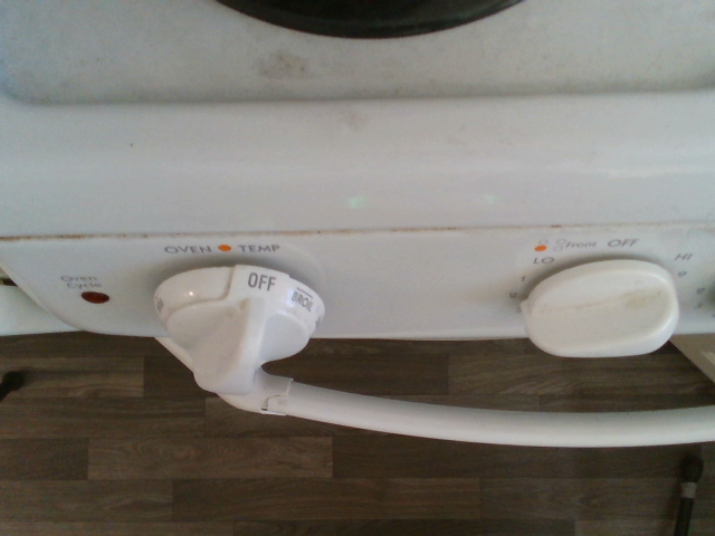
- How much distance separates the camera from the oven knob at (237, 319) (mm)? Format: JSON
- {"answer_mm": 221}
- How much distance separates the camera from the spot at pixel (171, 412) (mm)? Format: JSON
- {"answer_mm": 1083}
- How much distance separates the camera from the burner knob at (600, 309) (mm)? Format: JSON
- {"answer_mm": 235}
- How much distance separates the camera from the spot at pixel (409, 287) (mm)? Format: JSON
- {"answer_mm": 245}
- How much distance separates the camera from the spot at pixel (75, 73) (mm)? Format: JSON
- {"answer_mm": 202}
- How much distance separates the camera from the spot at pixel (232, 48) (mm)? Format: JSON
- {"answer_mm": 202}
